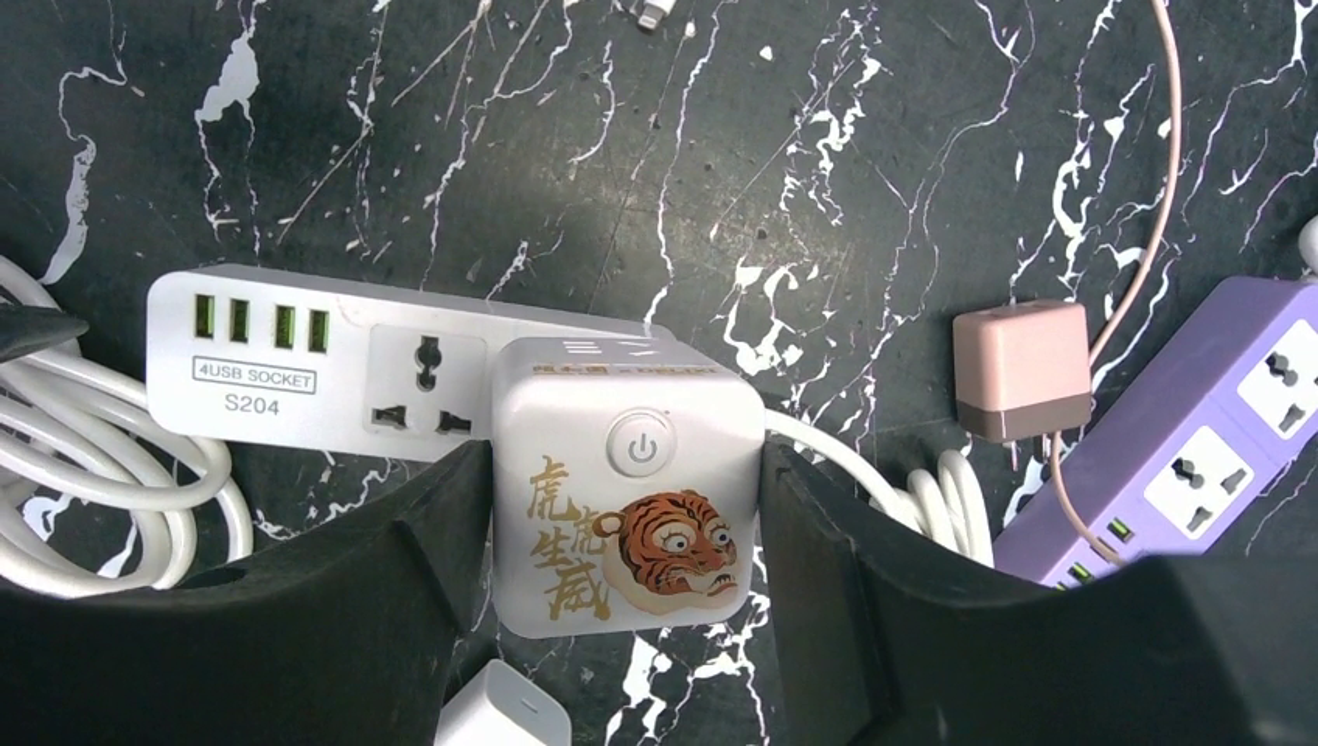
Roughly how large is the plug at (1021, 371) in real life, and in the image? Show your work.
True span ≈ 4.7 cm
Edge pixels: (1017, 305), (1026, 437)
Span in the image = sqrt((1026 - 1017)^2 + (437 - 305)^2) = 132 px
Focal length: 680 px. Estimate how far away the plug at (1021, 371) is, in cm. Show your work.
Depth = focal length * true span / span in the image = 680 * 4.7 / 132 = 24.2 cm
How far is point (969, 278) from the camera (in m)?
0.252
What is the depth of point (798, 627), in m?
0.109
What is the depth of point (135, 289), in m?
0.214
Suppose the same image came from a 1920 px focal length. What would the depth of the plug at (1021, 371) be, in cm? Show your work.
Depth = focal length * true span / span in the image = 1920 * 4.7 / 132 = 68.4 cm
